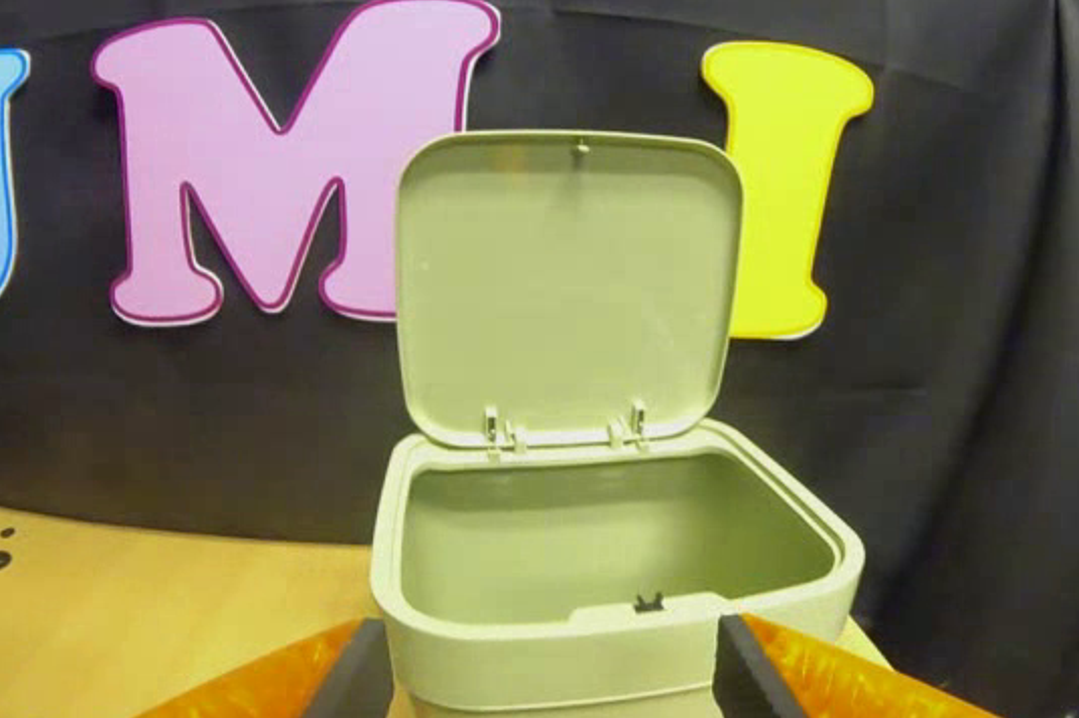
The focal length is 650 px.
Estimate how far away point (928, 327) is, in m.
0.612
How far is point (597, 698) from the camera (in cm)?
20.9
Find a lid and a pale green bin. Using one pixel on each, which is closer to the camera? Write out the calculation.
Lid: at (567, 230), depth ≈ 34.1 cm
Pale green bin: at (585, 503), depth ≈ 42.0 cm
Comparison: 34.1 < 42.0
Closer: lid
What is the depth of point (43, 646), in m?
0.440
